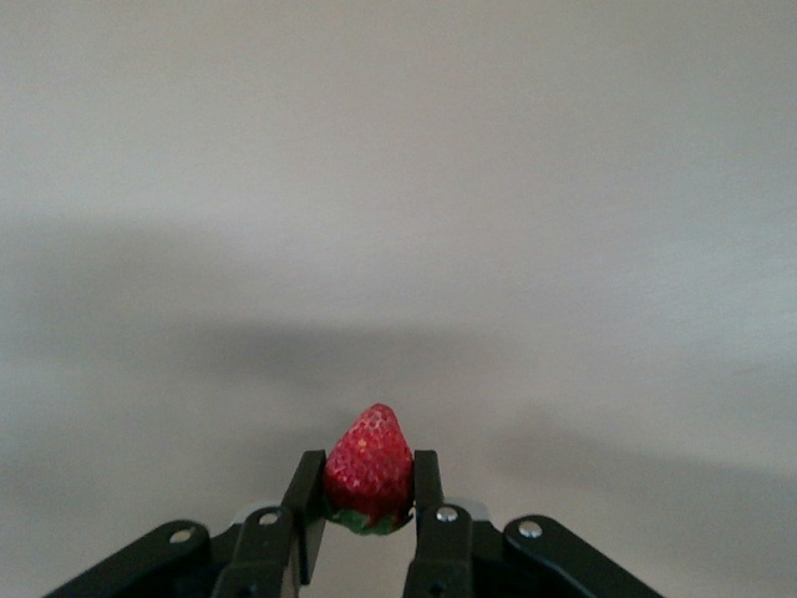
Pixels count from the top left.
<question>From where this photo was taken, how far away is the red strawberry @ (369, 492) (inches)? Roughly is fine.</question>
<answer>~6in</answer>
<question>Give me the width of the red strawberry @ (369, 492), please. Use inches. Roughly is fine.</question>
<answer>~1in</answer>
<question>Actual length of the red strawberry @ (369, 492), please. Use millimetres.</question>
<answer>~38mm</answer>
